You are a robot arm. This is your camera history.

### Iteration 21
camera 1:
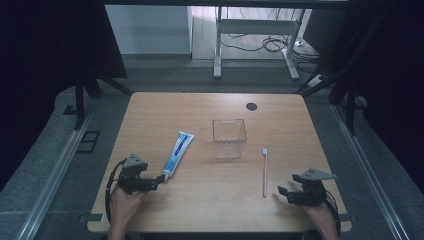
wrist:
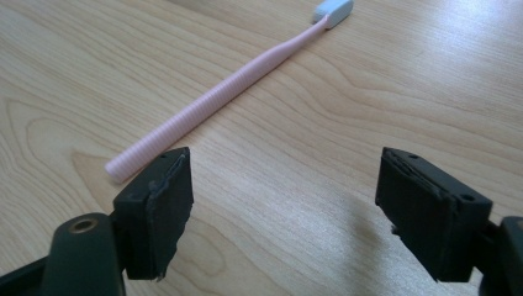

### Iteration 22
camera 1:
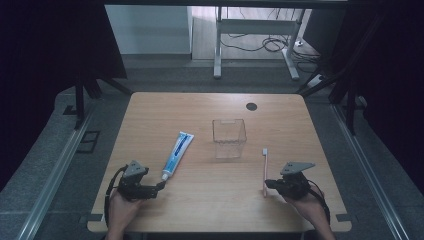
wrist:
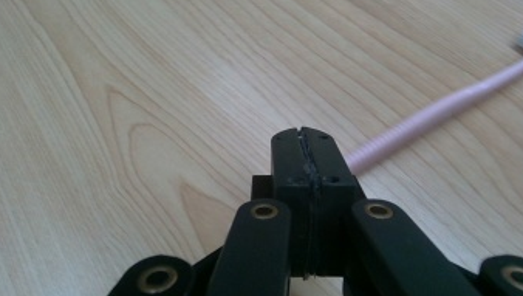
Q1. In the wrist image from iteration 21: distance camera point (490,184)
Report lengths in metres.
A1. Approximately 0.121 meters.

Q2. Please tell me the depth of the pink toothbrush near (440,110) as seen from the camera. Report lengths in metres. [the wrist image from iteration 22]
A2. Approximately 0.149 meters.

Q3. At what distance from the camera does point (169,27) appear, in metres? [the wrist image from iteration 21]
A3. Approximately 0.197 meters.

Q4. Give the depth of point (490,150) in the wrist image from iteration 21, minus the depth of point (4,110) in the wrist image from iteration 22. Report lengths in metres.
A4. -0.052 meters.

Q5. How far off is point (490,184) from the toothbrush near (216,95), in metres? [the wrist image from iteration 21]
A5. Approximately 0.139 meters.

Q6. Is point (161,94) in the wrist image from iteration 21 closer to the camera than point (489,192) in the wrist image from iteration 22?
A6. No.

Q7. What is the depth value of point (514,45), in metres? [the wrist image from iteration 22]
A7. Approximately 0.159 meters.

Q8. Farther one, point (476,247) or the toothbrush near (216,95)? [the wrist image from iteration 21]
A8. The toothbrush near (216,95).

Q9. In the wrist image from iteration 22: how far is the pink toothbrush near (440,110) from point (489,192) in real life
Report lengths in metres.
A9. Approximately 0.040 meters.

